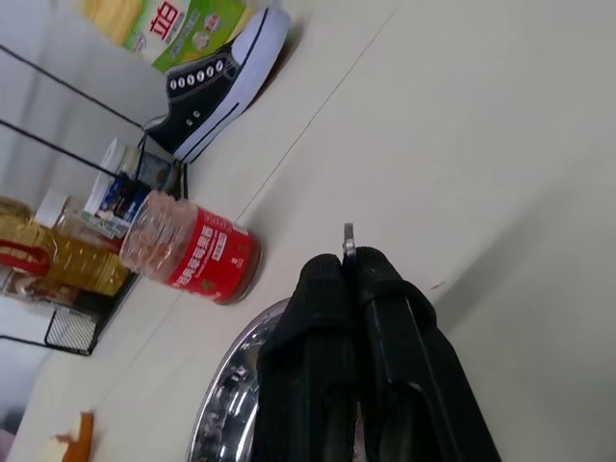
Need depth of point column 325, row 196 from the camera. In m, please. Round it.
0.24 m.
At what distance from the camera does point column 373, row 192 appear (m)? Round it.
0.20 m.
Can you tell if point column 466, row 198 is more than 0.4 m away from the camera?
Nope.
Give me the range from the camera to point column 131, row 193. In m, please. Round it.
0.46 m.
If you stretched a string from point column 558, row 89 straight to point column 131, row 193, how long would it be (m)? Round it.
0.45 m.
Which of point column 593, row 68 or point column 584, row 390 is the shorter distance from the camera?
Point column 584, row 390.
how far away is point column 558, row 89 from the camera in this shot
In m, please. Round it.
0.14 m.
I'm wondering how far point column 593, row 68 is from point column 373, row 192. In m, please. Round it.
0.10 m.
